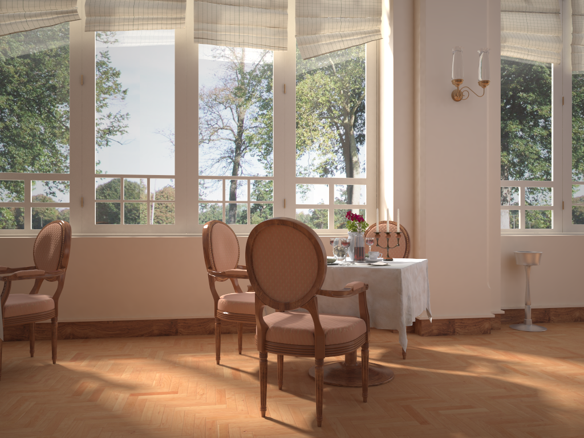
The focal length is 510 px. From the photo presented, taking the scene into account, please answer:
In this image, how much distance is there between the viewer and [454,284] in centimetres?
411

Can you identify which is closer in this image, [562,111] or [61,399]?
[61,399]

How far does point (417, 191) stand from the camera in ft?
13.6

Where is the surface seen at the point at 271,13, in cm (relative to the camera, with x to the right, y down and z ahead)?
(-17, -174, 416)

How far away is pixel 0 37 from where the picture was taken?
159 inches

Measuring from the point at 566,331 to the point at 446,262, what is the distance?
48.5 inches

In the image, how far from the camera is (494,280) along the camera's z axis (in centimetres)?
433

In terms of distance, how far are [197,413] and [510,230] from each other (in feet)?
11.6

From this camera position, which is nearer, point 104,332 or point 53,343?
point 53,343

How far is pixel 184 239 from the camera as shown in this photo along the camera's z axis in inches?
162

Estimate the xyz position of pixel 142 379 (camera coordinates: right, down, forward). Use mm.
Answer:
(-868, 896, 2934)

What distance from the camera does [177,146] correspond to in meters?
4.24

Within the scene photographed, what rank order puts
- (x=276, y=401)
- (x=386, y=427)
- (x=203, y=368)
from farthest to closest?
(x=203, y=368) → (x=276, y=401) → (x=386, y=427)

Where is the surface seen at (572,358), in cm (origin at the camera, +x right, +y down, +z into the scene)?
(188, 90, 340)

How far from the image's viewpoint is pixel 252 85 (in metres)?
4.35

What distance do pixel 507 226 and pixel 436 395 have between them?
2594 mm

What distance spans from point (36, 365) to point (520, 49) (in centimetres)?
473

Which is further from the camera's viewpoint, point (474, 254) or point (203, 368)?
point (474, 254)

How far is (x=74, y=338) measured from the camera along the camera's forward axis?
13.0 feet

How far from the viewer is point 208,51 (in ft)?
14.1

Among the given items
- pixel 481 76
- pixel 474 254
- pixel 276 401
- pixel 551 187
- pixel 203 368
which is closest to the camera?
pixel 276 401

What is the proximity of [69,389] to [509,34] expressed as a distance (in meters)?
4.58

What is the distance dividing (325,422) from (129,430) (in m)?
0.86
